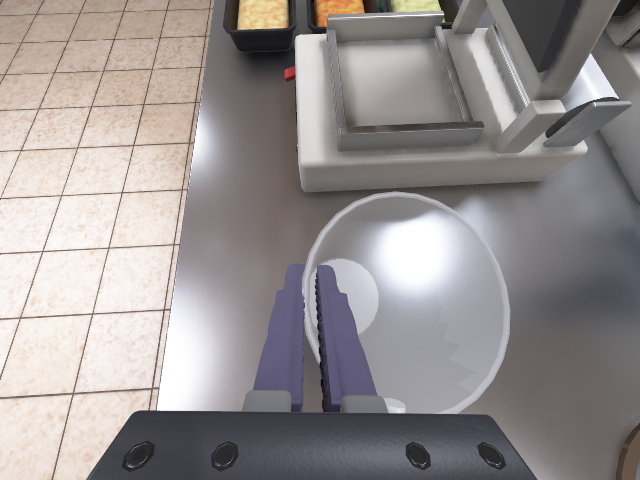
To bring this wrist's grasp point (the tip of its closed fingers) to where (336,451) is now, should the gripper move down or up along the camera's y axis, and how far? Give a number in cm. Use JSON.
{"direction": "down", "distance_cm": 1.7}

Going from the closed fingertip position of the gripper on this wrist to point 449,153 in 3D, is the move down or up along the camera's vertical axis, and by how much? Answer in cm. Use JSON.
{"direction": "up", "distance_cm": 12.9}

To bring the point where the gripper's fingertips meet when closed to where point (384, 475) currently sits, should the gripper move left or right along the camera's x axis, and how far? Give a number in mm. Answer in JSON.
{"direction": "right", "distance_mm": 18}

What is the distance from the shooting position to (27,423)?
3.338 feet

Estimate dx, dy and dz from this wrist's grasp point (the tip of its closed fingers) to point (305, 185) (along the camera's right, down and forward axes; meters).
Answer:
(-0.013, -0.099, 0.169)

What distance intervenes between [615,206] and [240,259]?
0.534 m

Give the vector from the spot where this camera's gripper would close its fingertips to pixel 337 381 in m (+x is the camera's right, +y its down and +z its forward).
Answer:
(0.012, 0.020, -0.090)

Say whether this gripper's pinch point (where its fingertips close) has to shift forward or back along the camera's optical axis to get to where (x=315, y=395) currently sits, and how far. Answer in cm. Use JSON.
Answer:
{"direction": "forward", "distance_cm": 10.6}

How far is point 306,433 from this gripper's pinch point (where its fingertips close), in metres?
0.117

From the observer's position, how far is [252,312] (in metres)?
0.302

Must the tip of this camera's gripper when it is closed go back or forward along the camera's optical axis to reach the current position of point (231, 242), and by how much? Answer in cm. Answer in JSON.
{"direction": "forward", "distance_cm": 16.6}

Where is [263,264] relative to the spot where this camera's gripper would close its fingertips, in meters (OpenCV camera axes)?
(-0.068, 0.008, 0.156)

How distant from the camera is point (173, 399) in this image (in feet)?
0.890

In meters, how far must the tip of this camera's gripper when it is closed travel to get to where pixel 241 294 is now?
0.176

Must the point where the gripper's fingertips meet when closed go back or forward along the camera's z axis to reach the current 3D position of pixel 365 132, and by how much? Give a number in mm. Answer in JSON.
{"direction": "forward", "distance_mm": 105}

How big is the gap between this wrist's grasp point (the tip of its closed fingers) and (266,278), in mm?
164

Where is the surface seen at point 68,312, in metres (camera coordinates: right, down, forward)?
(-1.194, 0.344, 1.166)

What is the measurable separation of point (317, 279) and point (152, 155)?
173.9 cm

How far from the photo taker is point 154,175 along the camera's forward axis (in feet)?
4.663

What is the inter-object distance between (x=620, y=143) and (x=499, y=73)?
220 mm
